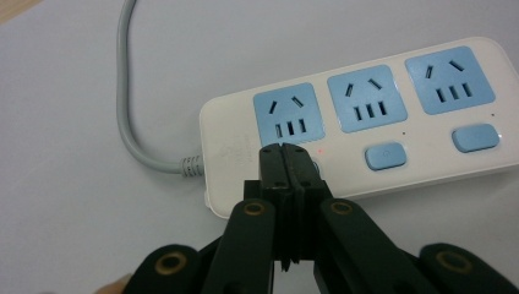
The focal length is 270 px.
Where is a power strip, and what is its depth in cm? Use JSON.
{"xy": [403, 120], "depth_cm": 13.2}
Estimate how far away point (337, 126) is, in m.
0.138
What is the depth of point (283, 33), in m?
0.197
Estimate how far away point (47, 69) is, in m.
0.225
